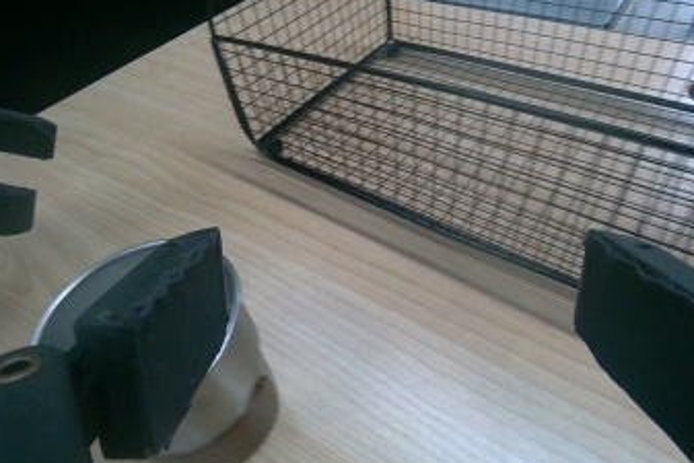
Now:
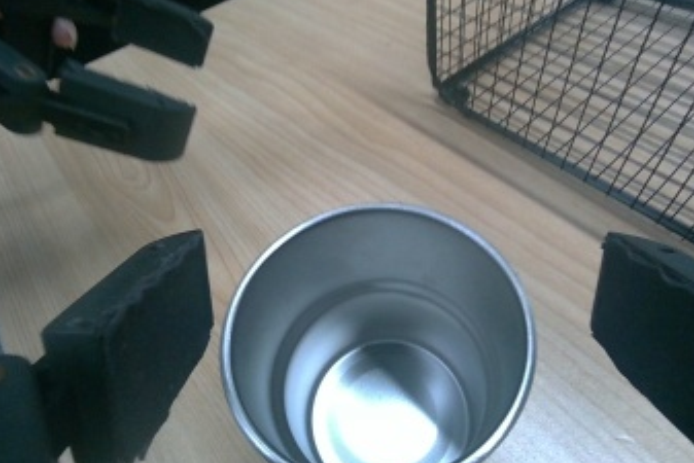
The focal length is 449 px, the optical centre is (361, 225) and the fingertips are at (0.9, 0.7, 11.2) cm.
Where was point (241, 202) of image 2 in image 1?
[94, 265]
